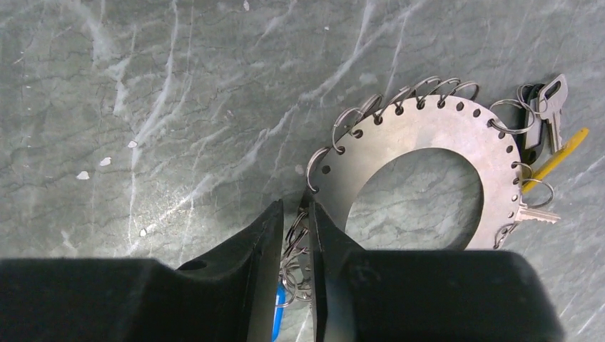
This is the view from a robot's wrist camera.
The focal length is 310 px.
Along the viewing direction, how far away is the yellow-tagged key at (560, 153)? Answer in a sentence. The camera is separated from the yellow-tagged key at (560, 153) by 17.5 cm.
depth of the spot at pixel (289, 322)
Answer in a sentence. The distance from the camera to the spot at pixel (289, 322) is 18.6 cm.
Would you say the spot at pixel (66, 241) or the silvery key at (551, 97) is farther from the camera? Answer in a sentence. Checking the spot at pixel (66, 241) against the silvery key at (551, 97), the farther from the camera turns out to be the silvery key at (551, 97).
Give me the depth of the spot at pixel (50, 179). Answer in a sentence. The estimated depth of the spot at pixel (50, 179) from the camera is 12.6 cm.
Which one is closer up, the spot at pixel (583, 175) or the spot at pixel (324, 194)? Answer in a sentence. The spot at pixel (583, 175) and the spot at pixel (324, 194) differ in depth, and the closer of them is the spot at pixel (324, 194).
